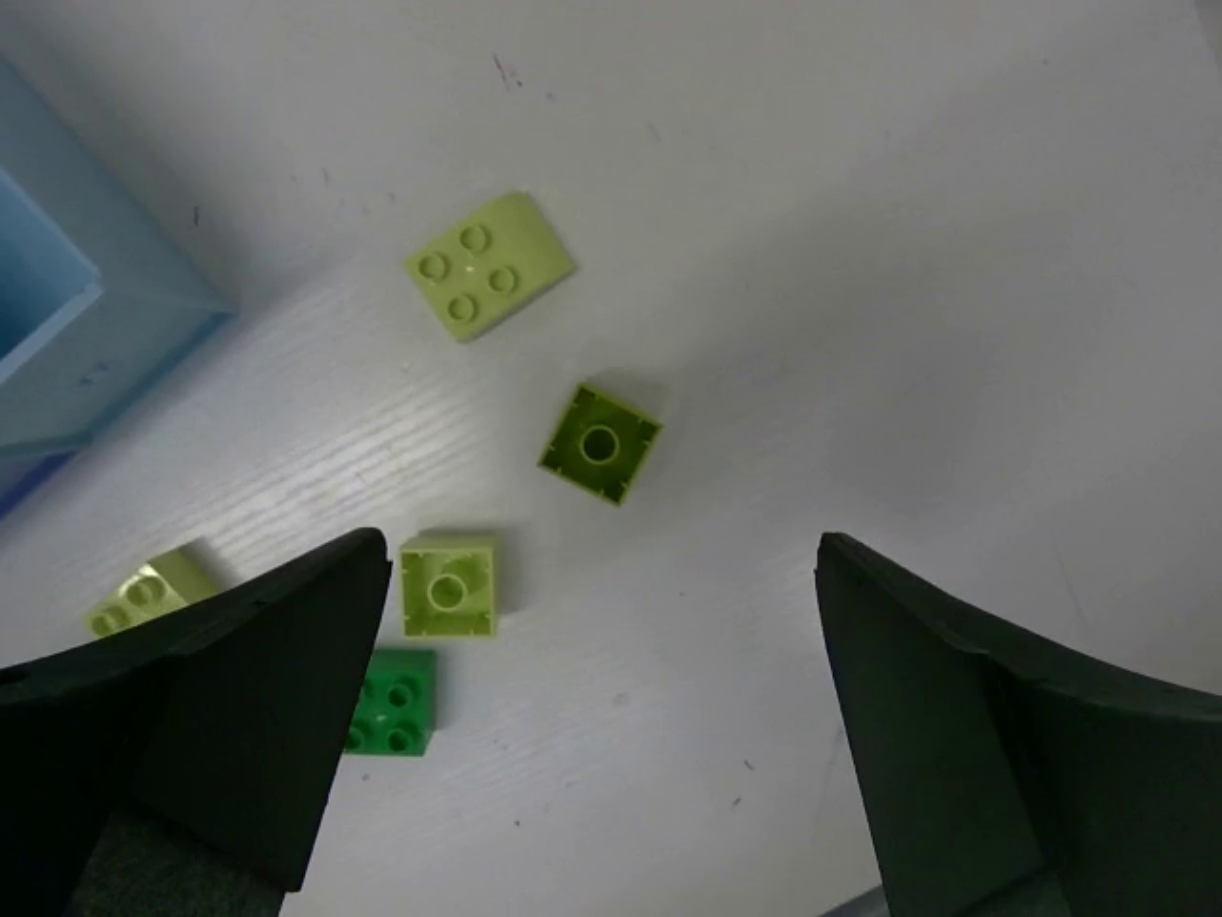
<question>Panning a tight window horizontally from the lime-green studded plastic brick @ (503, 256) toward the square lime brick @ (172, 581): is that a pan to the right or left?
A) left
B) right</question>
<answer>A) left</answer>
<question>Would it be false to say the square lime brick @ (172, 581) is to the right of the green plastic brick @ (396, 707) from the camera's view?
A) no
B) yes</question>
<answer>B) yes</answer>
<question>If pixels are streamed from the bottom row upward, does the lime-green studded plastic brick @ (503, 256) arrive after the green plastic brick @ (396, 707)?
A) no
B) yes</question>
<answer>B) yes</answer>
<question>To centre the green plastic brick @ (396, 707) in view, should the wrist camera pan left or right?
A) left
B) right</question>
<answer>A) left</answer>
